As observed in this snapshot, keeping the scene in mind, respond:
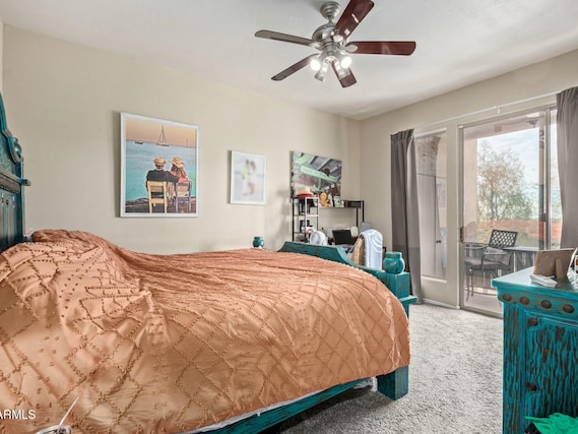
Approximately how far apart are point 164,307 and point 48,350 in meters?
0.39

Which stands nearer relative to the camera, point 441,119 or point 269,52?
point 269,52

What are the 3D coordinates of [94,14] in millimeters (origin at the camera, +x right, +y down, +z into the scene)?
(-1526, -1590, 2439)

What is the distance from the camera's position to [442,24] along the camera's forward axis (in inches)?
100

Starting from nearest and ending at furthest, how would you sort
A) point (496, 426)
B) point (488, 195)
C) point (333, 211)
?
point (496, 426) < point (488, 195) < point (333, 211)

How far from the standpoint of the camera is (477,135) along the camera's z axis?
12.5 ft

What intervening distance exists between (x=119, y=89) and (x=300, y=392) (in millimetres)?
3181

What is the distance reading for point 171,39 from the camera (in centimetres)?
277

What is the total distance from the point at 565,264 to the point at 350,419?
1.30 m

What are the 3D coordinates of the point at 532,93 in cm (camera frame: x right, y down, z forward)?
(254, -129, 324)

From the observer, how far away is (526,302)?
3.78 feet

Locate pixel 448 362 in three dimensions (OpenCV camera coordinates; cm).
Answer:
(125, 114, 244)

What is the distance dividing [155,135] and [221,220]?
118 centimetres

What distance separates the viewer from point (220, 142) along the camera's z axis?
12.2 feet

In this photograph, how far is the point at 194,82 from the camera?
11.6 feet

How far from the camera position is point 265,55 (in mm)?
3054

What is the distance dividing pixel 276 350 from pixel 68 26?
3.09 metres

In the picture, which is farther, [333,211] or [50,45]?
[333,211]

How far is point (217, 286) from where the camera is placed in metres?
1.64

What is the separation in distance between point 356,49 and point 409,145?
2.40m

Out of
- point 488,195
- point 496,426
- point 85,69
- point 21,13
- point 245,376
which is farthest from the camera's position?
point 488,195

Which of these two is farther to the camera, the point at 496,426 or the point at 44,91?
the point at 44,91

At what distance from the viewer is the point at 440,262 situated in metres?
4.16
